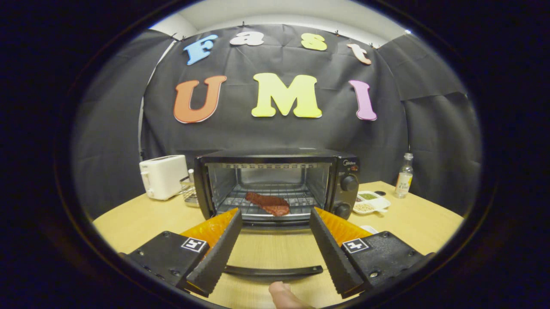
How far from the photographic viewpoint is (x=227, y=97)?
0.612m

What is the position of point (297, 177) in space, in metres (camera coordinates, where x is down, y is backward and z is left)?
(0.087, -0.481, -0.064)

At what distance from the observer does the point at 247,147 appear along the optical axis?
2.100 ft

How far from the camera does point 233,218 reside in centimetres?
12.1

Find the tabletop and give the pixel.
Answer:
[142, 221]

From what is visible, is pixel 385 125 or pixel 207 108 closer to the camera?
pixel 207 108

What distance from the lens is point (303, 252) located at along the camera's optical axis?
20.3 centimetres

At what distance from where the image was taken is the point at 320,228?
105 mm

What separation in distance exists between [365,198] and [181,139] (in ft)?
2.909

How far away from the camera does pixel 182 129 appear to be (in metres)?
0.589

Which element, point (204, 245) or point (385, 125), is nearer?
point (204, 245)

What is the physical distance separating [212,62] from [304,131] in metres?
0.749

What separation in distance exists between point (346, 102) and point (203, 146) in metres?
0.823

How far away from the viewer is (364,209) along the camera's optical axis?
0.331 m

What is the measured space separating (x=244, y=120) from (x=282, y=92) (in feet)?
0.853

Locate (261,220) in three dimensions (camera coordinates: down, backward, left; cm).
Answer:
(16.3, -27.6, 3.8)

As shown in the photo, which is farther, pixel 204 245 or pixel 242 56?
pixel 242 56

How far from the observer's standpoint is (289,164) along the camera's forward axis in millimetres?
261
